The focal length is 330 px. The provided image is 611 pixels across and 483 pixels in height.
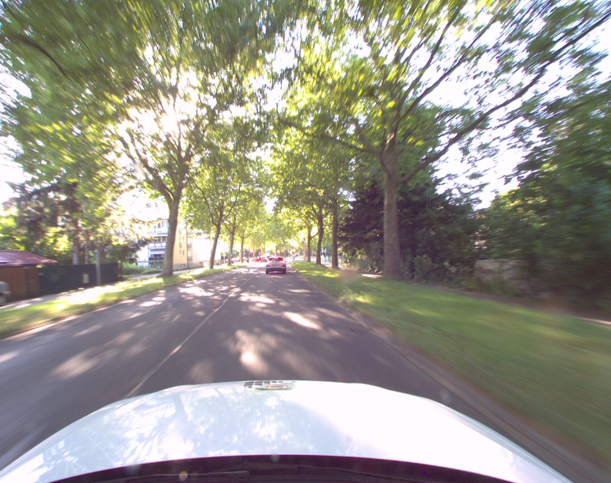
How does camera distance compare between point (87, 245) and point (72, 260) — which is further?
point (87, 245)

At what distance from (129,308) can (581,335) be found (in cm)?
1020

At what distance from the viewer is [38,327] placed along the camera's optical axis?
256 inches

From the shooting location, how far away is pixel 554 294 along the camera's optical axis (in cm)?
1361

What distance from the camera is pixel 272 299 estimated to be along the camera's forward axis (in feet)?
36.5

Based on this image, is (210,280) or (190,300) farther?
(210,280)

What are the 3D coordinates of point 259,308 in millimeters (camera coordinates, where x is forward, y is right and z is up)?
(9181, -1392, -1913)

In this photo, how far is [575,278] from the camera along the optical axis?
12.6 m

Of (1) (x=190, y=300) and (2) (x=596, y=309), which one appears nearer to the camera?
(1) (x=190, y=300)

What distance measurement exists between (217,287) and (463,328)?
12.6 meters

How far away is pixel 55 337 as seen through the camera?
5.67m

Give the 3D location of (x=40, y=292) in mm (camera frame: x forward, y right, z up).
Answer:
(17904, -16288, -3069)

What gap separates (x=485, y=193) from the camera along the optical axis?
76.3 feet

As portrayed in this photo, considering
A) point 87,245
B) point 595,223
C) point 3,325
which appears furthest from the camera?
point 87,245

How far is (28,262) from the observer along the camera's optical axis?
20.2 meters

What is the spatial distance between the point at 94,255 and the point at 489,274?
31.3 metres

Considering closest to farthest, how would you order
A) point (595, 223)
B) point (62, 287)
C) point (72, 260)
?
point (595, 223) < point (62, 287) < point (72, 260)

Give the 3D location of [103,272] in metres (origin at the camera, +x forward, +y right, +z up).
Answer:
(25.03, -16.86, -2.54)

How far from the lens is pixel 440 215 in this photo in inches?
973

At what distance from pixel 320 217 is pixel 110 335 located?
135 ft

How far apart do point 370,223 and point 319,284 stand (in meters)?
17.0

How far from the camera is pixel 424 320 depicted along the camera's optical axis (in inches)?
267

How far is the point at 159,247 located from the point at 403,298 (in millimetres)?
54714
